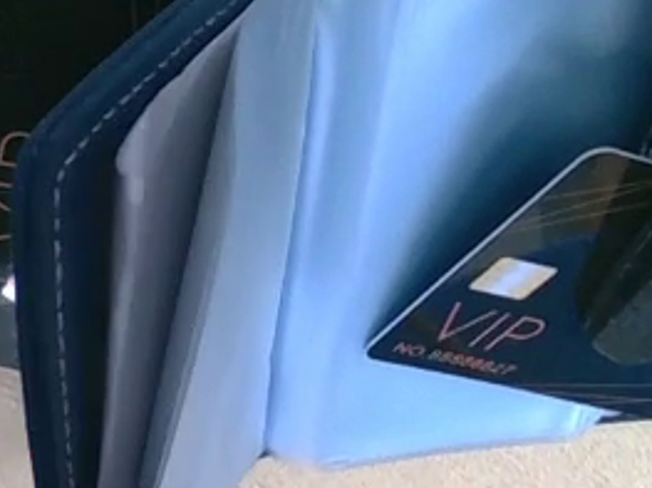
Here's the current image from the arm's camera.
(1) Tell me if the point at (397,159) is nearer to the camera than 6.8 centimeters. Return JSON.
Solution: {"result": false}
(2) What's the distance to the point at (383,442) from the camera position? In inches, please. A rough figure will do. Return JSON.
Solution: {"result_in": 8}
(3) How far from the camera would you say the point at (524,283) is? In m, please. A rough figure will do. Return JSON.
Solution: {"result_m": 0.18}
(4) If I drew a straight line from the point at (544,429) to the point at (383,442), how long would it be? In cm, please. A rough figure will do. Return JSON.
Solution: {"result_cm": 3}
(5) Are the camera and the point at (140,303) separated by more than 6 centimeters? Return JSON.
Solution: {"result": true}
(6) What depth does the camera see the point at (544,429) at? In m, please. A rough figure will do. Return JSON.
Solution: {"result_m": 0.21}
